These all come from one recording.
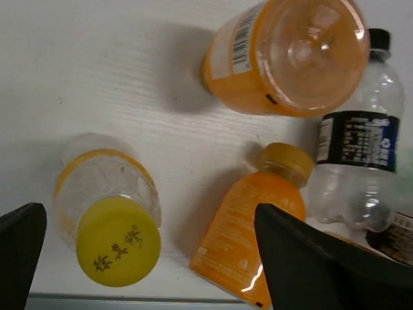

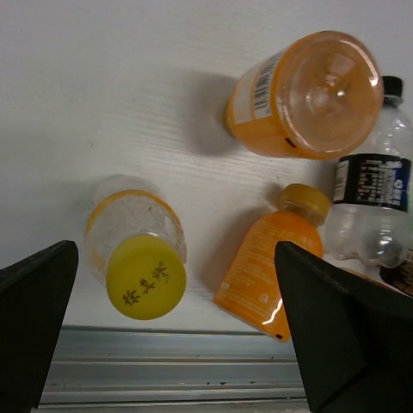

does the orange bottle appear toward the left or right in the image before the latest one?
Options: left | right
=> right
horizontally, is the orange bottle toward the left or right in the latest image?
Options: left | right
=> right
